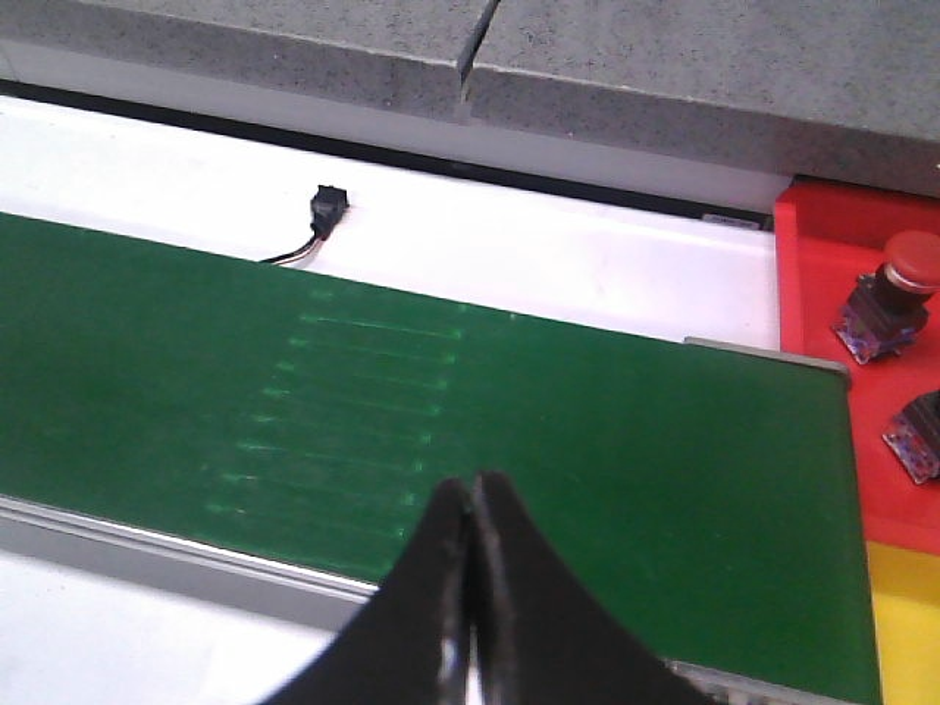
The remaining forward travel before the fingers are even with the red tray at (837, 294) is 350 millimeters.
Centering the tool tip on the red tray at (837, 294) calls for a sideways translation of 232 millimeters right.
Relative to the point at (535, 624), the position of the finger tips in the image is higher.
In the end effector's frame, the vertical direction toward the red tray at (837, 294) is down.
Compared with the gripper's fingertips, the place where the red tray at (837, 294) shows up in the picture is higher.
